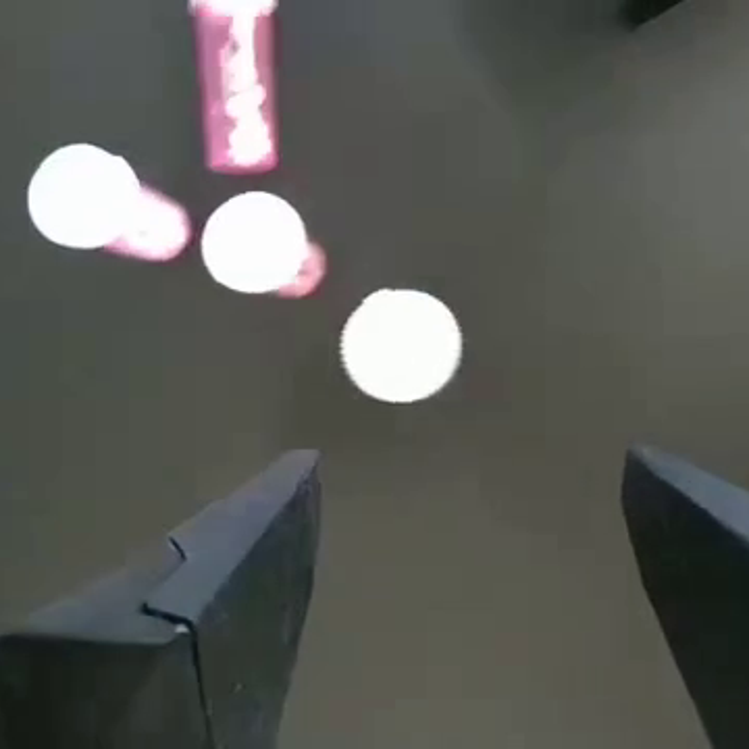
Across and up/down, how far is the pale oval blob near 402,331 from where the TCP is pointing? [centimeters] -> left: 1.8cm; up: 0.1cm
What distance is the white cap near 84,188 from the robot's fingertips? [centimeters] -> 14.5cm
If the gripper moves 20cm in the direction it points, is it still short of the pale oval blob near 402,331, or not? (Y/N) -> N
